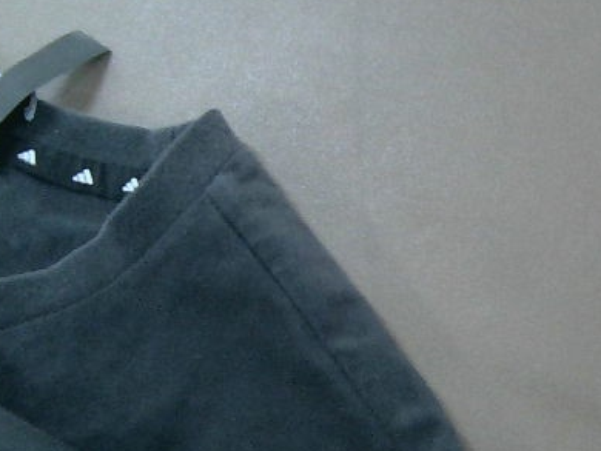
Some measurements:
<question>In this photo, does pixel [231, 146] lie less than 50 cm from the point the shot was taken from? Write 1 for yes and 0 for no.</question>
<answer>1</answer>
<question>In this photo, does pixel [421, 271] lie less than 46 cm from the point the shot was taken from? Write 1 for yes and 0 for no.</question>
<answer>1</answer>
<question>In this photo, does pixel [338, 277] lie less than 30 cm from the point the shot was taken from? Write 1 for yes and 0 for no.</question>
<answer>1</answer>
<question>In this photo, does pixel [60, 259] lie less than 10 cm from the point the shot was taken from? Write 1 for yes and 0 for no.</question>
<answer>0</answer>
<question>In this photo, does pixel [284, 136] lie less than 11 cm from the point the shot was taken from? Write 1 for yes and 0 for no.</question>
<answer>0</answer>
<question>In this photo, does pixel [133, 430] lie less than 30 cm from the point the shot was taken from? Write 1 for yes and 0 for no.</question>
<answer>1</answer>
